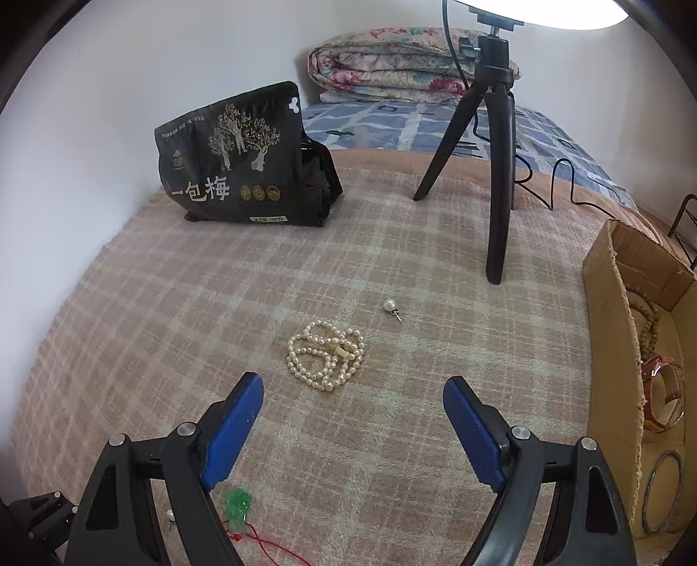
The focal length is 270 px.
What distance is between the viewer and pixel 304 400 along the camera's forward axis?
15.4 cm

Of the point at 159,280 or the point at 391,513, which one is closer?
the point at 391,513

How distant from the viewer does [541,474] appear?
0.155 ft

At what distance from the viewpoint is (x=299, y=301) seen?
7.98 inches

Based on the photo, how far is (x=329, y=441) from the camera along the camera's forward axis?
0.449ft

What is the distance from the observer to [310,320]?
190mm

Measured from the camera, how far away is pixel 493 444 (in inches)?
2.53

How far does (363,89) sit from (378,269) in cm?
90.0

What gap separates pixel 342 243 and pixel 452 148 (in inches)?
5.61

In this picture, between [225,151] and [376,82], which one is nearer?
[225,151]

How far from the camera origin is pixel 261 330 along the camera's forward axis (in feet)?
0.622

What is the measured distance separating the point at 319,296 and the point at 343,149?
12.32 inches

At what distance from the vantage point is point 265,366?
6.72 inches

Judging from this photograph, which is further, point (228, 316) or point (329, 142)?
point (329, 142)

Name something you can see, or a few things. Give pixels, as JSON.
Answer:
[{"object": "cardboard box", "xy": [619, 331]}, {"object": "necklace", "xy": [327, 355]}, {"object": "ring-light tripod", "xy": [492, 144]}]

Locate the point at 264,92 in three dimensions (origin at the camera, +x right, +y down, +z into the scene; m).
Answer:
(-0.073, -0.178, 0.166)

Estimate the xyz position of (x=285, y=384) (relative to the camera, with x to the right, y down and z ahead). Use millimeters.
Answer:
(-41, 52, 161)

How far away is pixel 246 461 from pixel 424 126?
68.7 cm
